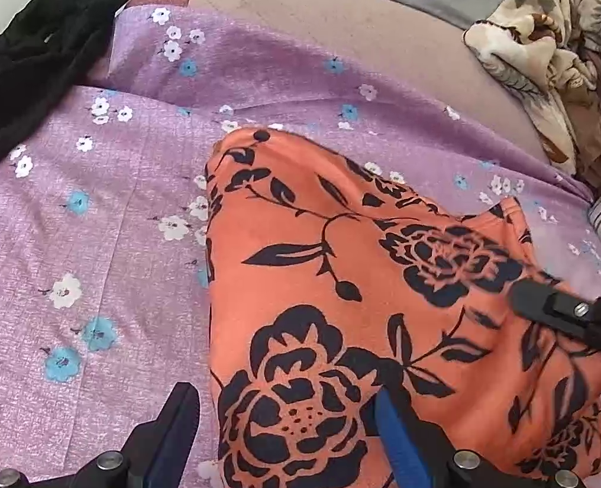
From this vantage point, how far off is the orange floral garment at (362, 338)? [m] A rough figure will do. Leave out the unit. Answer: 0.12
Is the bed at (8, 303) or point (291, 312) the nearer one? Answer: point (291, 312)
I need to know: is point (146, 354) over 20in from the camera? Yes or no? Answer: No
